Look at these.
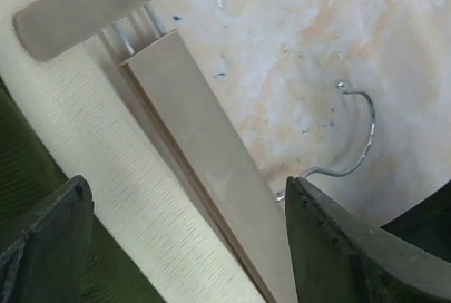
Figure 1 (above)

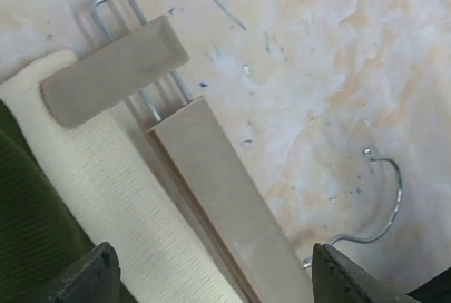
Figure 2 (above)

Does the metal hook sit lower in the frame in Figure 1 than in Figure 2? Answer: no
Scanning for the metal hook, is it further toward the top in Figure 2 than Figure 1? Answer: no
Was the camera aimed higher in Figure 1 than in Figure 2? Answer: no
